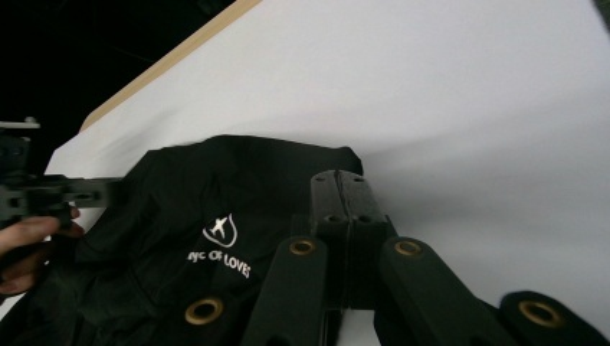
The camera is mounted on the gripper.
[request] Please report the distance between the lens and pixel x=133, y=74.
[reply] approximately 1386 mm
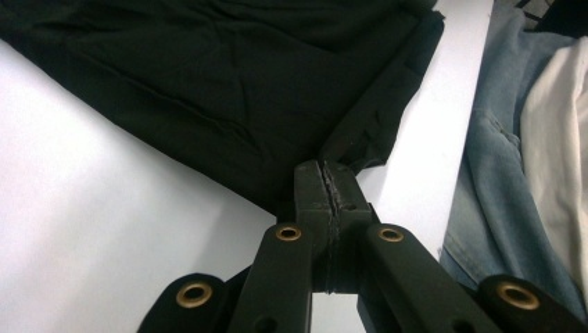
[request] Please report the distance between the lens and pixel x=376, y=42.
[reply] approximately 202 mm
